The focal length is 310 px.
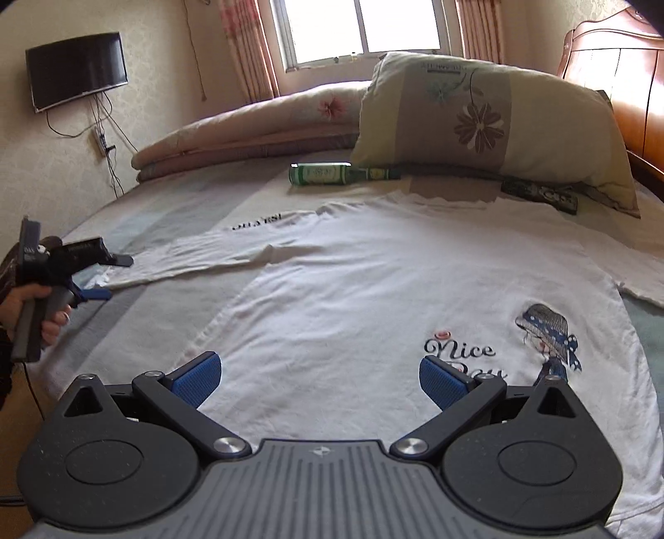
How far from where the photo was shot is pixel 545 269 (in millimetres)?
293

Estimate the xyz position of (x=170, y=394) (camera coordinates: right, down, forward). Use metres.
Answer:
(-0.042, 0.031, 0.075)

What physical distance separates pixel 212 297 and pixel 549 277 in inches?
15.95

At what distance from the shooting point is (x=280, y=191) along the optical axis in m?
0.645

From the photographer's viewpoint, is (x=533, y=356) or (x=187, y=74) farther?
(x=187, y=74)

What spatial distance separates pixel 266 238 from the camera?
0.478 metres

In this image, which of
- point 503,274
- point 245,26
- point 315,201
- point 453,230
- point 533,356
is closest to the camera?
point 533,356

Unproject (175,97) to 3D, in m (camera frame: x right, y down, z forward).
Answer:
(-1.165, -1.496, 1.941)

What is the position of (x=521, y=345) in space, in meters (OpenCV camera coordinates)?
(0.175, 0.053, 0.226)

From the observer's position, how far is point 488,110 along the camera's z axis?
475 millimetres

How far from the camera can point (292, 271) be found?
15.10 inches

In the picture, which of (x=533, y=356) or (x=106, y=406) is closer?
(x=106, y=406)

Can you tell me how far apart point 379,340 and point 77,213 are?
6.139 feet

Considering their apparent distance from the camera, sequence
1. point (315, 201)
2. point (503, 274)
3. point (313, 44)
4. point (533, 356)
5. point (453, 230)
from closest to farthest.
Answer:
point (533, 356) → point (503, 274) → point (453, 230) → point (315, 201) → point (313, 44)

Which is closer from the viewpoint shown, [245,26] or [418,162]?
[418,162]

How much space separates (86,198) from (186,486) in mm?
2000

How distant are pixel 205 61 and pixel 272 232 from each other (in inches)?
103.50

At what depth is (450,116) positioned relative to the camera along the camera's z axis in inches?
20.21

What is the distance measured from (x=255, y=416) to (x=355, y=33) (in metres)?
2.803

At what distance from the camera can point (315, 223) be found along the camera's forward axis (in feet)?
1.601

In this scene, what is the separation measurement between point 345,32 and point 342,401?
280.7cm

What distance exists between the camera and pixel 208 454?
2.13 inches

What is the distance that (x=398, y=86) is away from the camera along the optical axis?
56.5 centimetres
